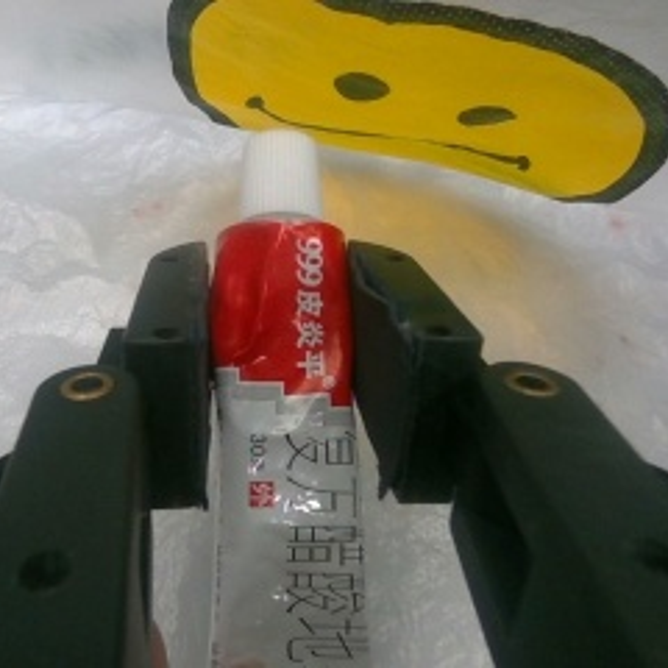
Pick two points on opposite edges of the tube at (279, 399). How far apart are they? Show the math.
Physical span ≈ 2.0 cm
Edges: (218, 399), (349, 399)
Span in the image = 349 - 218 = 131 px
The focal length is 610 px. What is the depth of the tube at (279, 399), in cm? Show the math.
Depth = focal length · physical span / span in the image = 610 · 2.0 / 131 = 9.3 cm
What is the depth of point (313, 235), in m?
0.092
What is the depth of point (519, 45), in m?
0.118
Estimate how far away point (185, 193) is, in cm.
17.3
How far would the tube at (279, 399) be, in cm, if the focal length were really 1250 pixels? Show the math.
Depth = focal length · physical span / span in the image = 1250 · 2.0 / 131 = 19.1 cm
